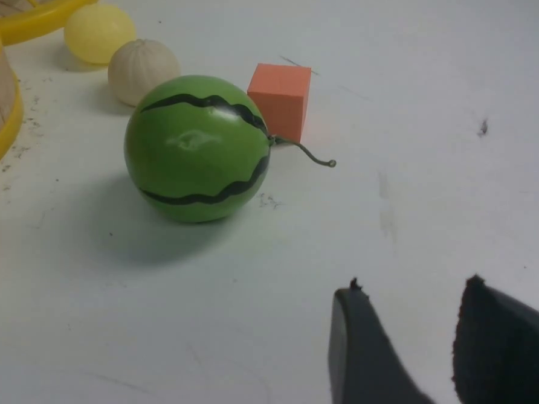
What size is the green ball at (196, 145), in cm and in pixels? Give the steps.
True span ~ 7.1 cm
Endpoints: (155, 87), (239, 207)
Span in the image = sqrt((239 - 155)**2 + (207 - 87)**2) = 146 px
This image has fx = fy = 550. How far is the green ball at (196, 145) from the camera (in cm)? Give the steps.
Depth = focal length * true span / span in the image = 550 * 7.1 / 146 = 26.7 cm
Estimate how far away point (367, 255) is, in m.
0.272
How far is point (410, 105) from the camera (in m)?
0.357
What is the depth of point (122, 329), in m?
0.253
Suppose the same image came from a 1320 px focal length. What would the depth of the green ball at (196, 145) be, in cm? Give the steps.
Depth = focal length * true span / span in the image = 1320 * 7.1 / 146 = 64.2 cm
